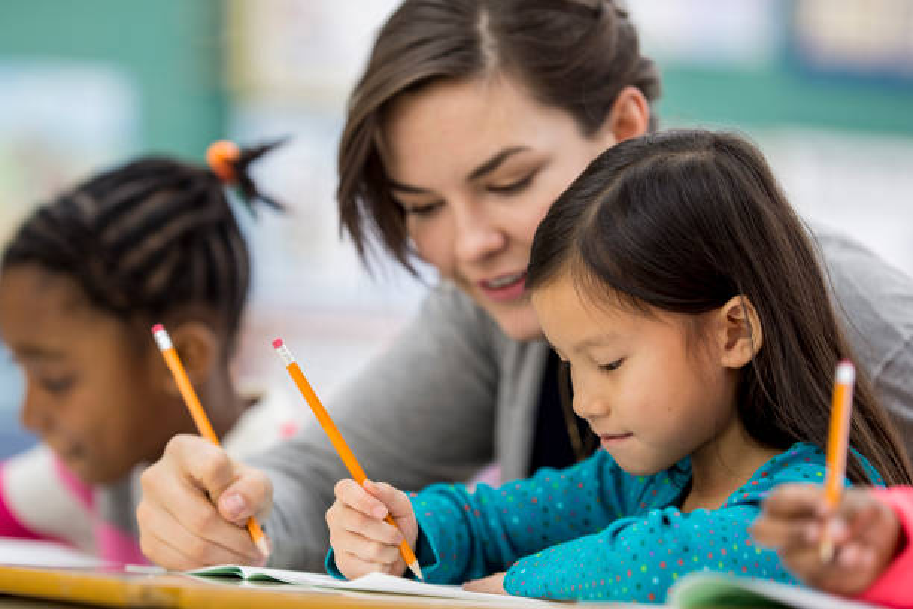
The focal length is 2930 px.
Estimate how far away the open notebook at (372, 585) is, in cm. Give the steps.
Edge pixels: (191, 571), (554, 603)
True size ≈ 21.4 cm
Size in pixels = √((554 - 191)² + (603 - 571)²) = 364 px
Distance = focal length · true size / size in pixels = 2930 · 21.4 / 364 = 172.3 cm
